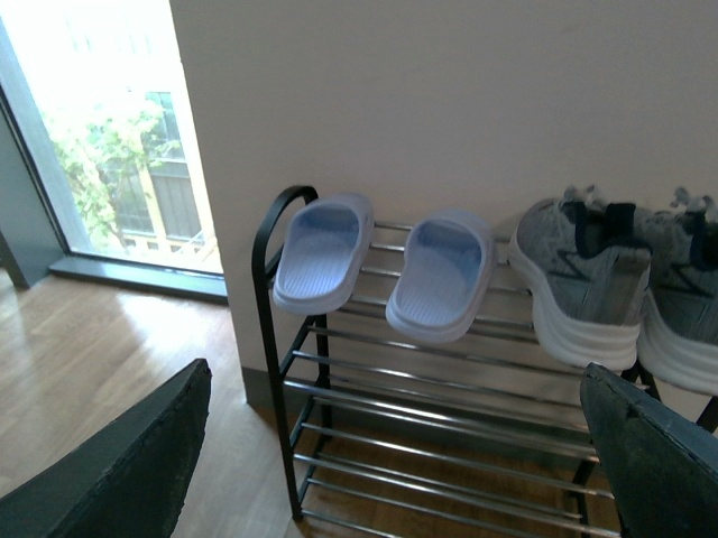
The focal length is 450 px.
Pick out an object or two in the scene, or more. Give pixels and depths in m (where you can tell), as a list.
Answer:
- shoe rack [290,337]
- grey sneakers [583,281]: 0.381 m

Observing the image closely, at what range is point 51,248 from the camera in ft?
4.863

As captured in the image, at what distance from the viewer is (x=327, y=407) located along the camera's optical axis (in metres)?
0.870

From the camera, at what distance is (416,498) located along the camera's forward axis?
887 millimetres

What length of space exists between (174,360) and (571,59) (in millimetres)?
1215

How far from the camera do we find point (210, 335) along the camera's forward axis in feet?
4.533

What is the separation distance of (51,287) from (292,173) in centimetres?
138.8

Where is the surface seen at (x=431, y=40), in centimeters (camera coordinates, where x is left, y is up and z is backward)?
(-8.5, 27.4, -52.1)

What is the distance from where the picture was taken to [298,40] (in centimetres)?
55.7

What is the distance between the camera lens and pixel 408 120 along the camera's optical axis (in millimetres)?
574

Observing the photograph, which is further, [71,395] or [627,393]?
[71,395]

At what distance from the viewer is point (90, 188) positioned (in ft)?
4.599

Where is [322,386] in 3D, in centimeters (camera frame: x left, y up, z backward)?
(6.9, -21.2, -84.4)

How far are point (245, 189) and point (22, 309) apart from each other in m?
1.258

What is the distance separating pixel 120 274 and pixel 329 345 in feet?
3.482

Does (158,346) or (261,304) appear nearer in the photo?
(261,304)

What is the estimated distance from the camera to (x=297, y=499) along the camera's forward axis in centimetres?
78.0

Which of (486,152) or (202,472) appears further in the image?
(202,472)
